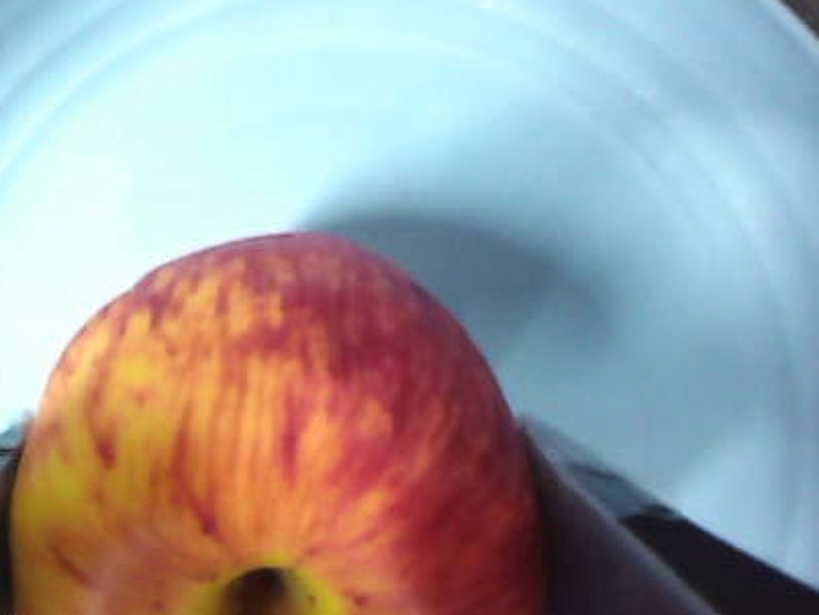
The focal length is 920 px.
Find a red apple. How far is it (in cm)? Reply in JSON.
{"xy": [274, 485], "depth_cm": 9.7}
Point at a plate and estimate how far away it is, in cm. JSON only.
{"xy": [448, 54], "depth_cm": 16.1}
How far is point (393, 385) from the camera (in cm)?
10.3
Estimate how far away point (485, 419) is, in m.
0.11
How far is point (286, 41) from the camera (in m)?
0.17
